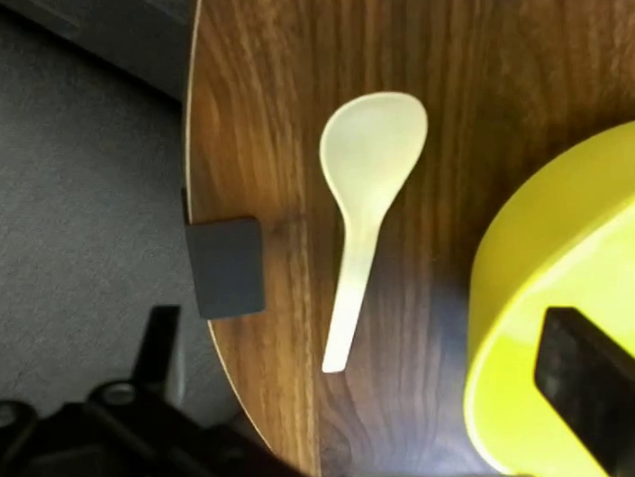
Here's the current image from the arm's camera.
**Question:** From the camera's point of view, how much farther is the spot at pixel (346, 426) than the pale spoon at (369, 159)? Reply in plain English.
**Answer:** Taking the pale spoon at (369, 159) as the reference, the spot at pixel (346, 426) is farther away by 10.7 centimeters.

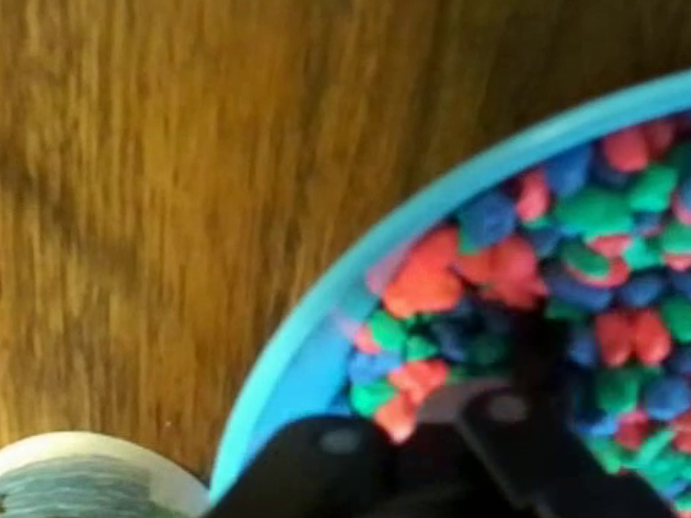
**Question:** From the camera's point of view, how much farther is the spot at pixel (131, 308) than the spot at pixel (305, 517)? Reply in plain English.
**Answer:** Taking the spot at pixel (305, 517) as the reference, the spot at pixel (131, 308) is farther away by 11.5 centimeters.

